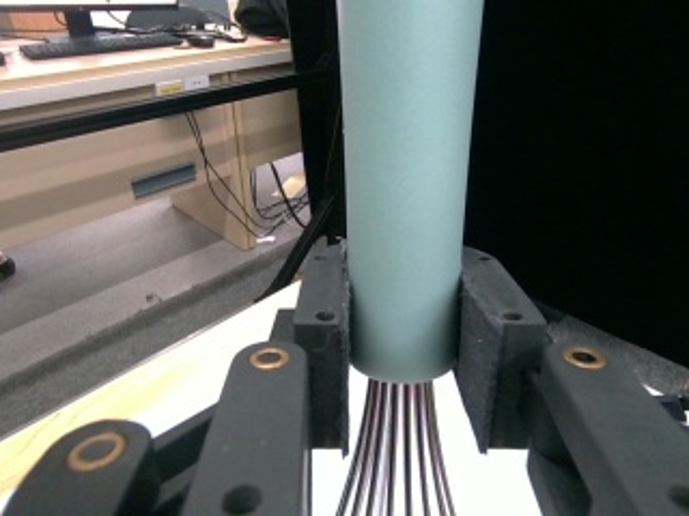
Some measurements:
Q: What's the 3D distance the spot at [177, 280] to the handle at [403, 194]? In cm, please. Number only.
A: 176.6
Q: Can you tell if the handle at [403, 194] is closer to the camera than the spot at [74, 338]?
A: yep
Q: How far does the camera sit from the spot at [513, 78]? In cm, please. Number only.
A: 80.6
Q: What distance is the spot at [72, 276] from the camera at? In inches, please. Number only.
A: 68.8
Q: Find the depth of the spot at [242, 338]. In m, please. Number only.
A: 0.570
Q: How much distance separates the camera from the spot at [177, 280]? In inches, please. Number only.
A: 68.2
